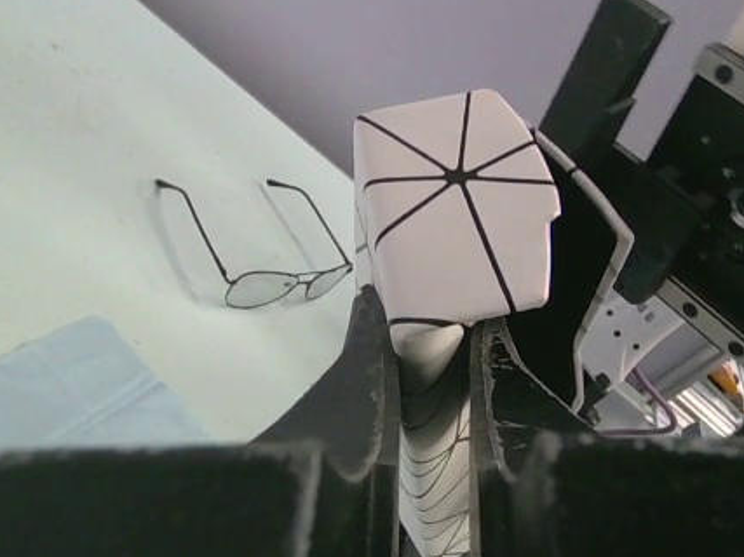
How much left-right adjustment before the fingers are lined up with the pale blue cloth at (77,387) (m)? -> Left by 0.237 m.
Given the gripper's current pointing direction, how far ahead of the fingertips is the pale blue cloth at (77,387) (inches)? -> 4.4 in.
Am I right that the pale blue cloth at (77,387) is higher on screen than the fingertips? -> No.
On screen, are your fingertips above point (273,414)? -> Yes.
